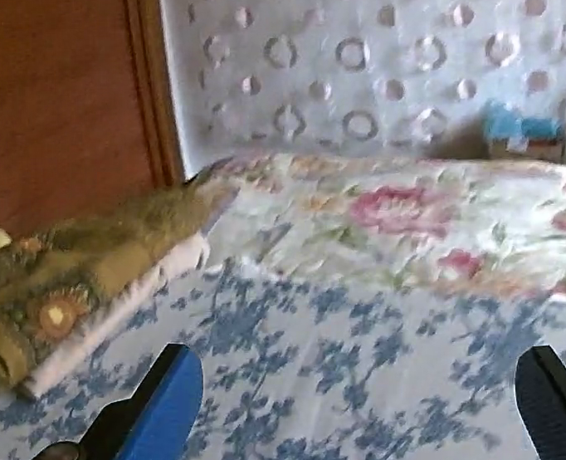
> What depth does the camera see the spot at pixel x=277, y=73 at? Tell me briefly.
Maybe 2166mm.
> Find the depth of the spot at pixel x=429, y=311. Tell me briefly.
Roughly 415mm from the viewpoint.
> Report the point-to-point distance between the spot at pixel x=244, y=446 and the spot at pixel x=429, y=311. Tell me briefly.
Somewhere around 193mm.
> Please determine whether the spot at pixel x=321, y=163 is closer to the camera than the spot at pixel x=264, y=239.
no
